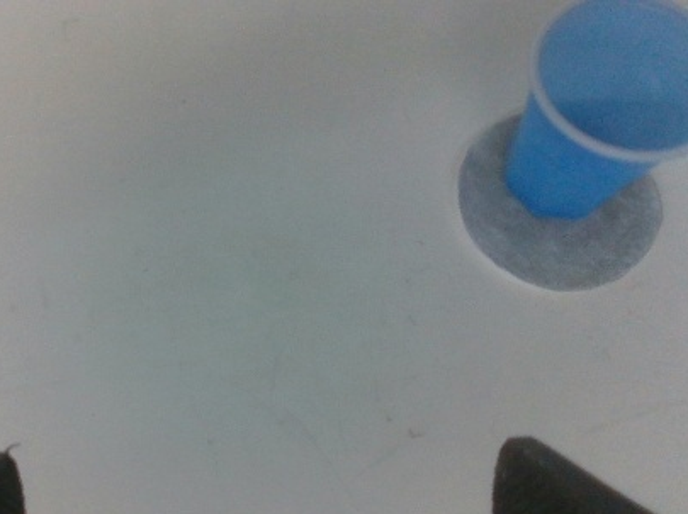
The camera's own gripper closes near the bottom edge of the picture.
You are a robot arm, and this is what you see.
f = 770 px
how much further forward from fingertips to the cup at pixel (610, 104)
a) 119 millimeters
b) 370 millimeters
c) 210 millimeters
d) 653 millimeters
c

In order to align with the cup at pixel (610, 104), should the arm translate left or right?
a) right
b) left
a

